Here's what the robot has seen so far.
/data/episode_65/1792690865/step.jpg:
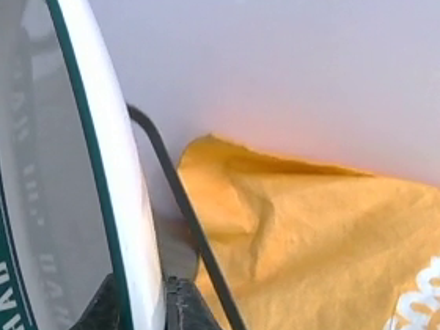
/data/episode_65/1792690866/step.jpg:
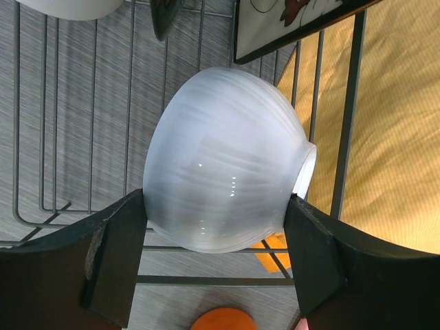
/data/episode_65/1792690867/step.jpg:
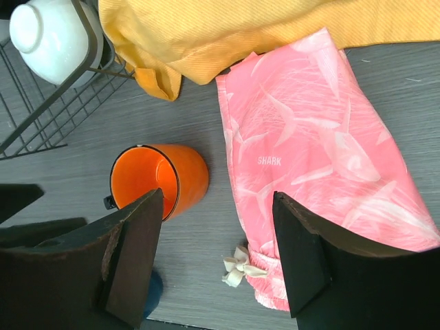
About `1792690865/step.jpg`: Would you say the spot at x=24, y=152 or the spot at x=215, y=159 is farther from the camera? Of the spot at x=24, y=152 and the spot at x=215, y=159, the more distant from the viewpoint is the spot at x=215, y=159.
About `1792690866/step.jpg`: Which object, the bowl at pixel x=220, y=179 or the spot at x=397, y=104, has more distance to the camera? Of the pair the bowl at pixel x=220, y=179 and the spot at x=397, y=104, the one farther out is the spot at x=397, y=104.
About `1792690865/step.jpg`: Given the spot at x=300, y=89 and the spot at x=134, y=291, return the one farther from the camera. Checking the spot at x=300, y=89 against the spot at x=134, y=291, the farther from the camera turns out to be the spot at x=300, y=89.
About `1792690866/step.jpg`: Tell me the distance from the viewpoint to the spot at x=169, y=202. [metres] The picture puts the spot at x=169, y=202 at a depth of 0.123 meters.
